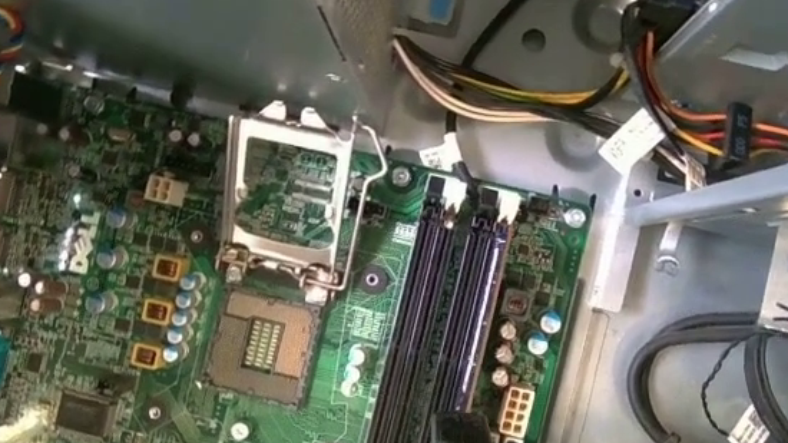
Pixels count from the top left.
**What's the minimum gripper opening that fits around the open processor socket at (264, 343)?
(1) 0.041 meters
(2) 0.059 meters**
1

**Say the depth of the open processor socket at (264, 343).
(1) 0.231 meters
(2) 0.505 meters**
1

